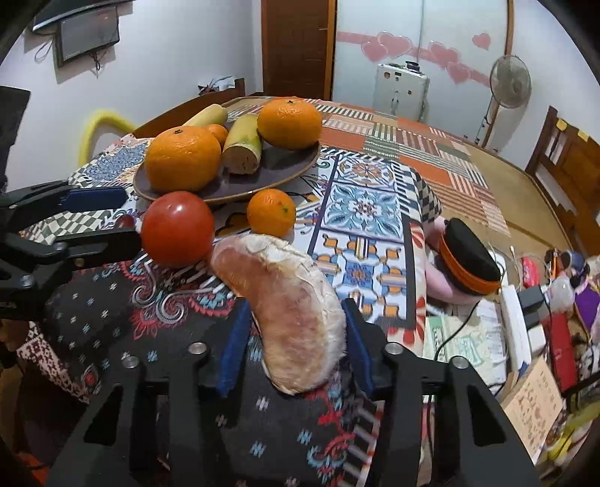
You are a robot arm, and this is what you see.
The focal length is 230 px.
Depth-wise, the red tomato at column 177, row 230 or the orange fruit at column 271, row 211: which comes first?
The red tomato
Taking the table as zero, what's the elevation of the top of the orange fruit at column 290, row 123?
2.6 inches
